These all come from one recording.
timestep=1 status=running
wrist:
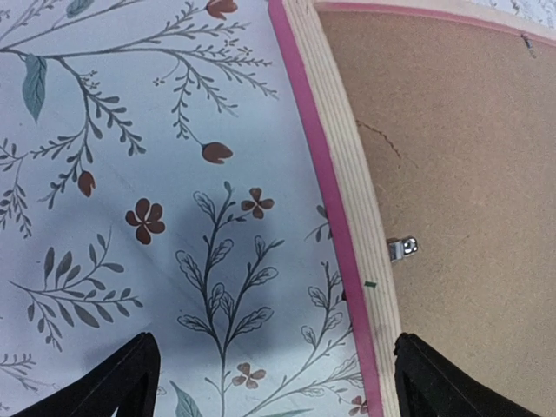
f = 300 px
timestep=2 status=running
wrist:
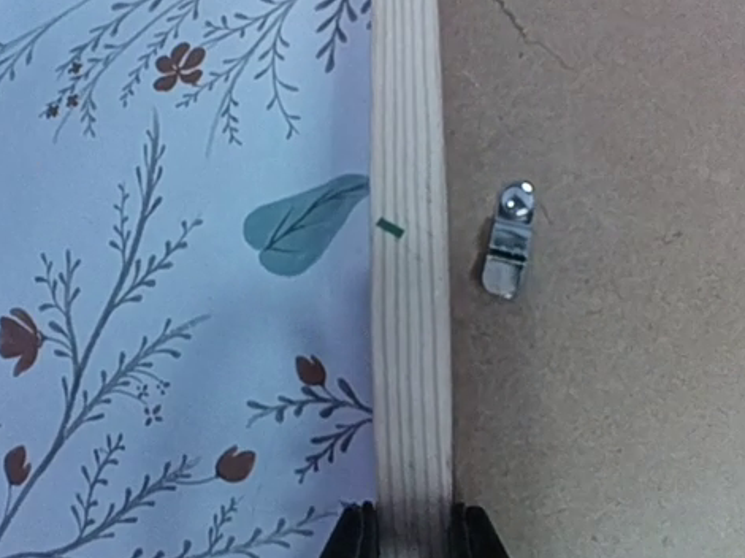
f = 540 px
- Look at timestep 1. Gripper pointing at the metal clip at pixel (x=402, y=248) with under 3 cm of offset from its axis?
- No
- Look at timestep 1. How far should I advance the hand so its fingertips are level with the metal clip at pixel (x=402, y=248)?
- ~3.3 cm
